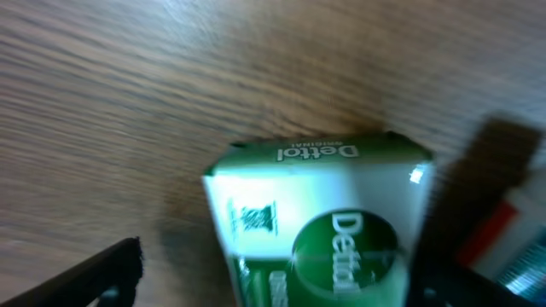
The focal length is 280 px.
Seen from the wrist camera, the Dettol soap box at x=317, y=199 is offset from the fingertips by 0.5 inches right.
